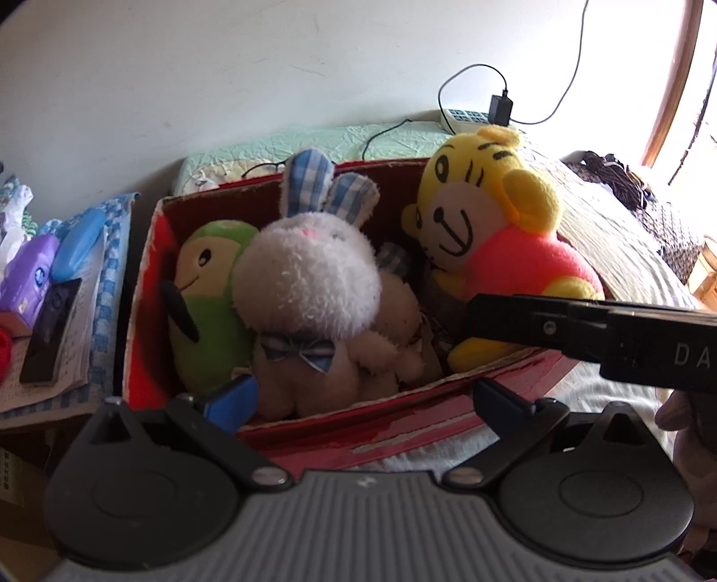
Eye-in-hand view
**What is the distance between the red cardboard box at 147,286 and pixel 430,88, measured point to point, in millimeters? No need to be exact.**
674 mm

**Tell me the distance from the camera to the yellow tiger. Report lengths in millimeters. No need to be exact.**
194 mm

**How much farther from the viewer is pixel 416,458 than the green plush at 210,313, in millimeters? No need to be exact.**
55 mm

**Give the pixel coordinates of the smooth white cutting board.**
no smooth white cutting board in view

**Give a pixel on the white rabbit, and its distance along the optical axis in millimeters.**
313,277, 148 mm

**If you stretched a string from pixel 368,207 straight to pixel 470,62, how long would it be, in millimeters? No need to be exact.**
624 mm

